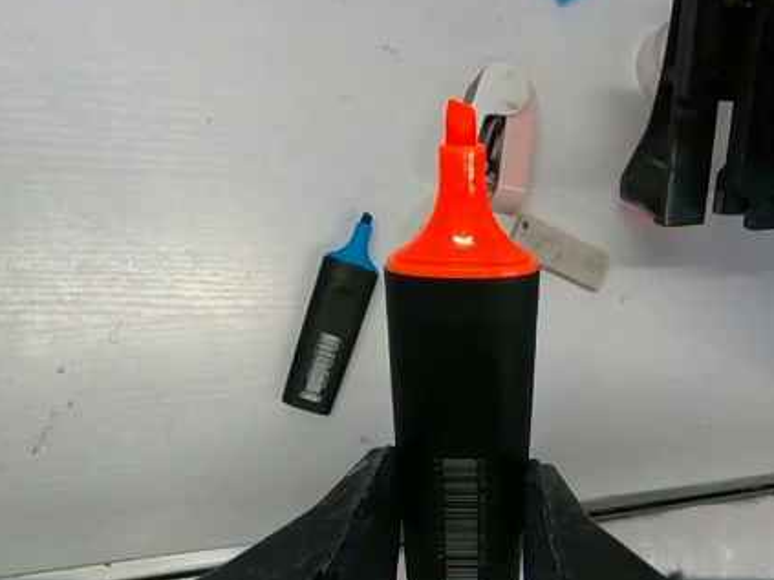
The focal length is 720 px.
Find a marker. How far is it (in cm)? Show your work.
Position in the image: (348, 277)
Edge pixels: (303, 408), (367, 215)
Size in pixels = sqrt((367 - 303)^2 + (408 - 215)^2) = 203 px
Actual size ≈ 9.8 cm
Distance from the camera = focal length * actual size / size in pixels = 720 * 9.8 / 203 = 34.8 cm
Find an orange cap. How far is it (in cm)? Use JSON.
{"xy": [462, 242], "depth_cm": 12.1}
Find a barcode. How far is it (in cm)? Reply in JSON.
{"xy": [328, 346], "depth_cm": 34.2}
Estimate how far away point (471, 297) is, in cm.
12.2
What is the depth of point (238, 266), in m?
0.34
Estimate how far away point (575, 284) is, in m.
0.39
